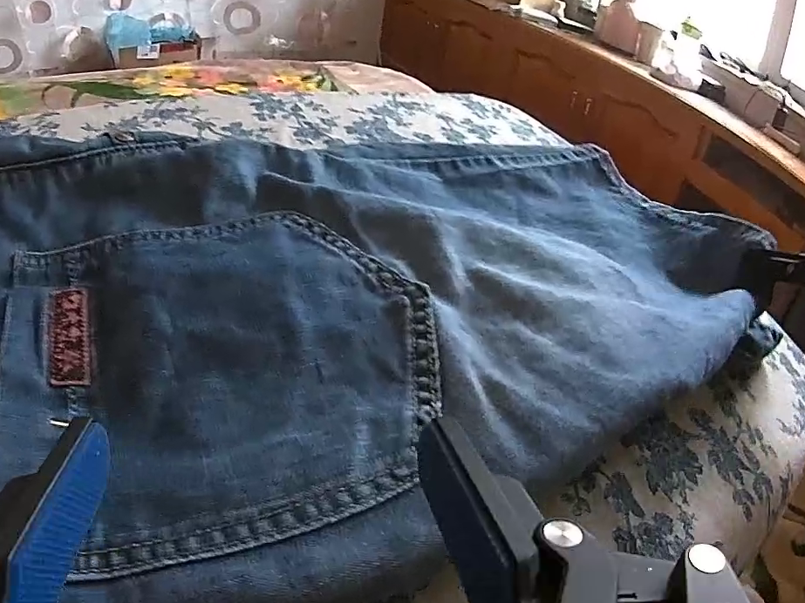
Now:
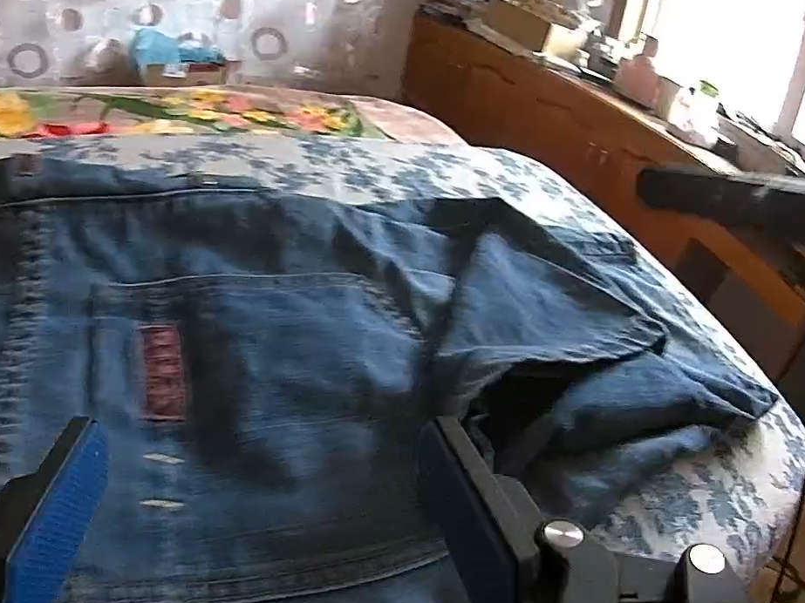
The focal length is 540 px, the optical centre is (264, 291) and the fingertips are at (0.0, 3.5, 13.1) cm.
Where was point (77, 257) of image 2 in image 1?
out of view
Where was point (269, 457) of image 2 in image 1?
[176, 415]
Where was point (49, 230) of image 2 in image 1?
out of view
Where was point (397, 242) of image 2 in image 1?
[339, 180]
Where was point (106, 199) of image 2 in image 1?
[21, 167]
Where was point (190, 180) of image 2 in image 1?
[109, 139]
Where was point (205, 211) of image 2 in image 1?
[122, 168]
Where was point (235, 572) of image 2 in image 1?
[132, 537]
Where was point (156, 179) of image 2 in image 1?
[72, 143]
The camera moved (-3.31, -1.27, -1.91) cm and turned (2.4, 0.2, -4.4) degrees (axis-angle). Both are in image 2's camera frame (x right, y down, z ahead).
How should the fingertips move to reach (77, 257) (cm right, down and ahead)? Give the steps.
In image 1: out of view, so can't triangulate
Depth ≈ 24.1 cm
Right of the camera ≈ -8.7 cm
Down from the camera ≈ -1.6 cm
Offset = (right, down, depth) - fingertips = (-8.7, -1.6, 24.1) - (0.0, 3.5, 13.1) = (-8.7, -5.1, 11.0) cm
If I closed now, would that point be between the fingertips? no
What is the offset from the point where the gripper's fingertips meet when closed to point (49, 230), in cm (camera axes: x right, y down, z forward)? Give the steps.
In image 1: out of view, so can't triangulate
Depth ≈ 24.5 cm
Right of the camera ≈ -10.4 cm
Down from the camera ≈ -3.0 cm
Offset = (right, down, depth) - fingertips = (-10.4, -3.0, 24.5) - (0.0, 3.5, 13.1) = (-10.4, -6.5, 11.4) cm
If I closed now, would that point be between the fingertips? no
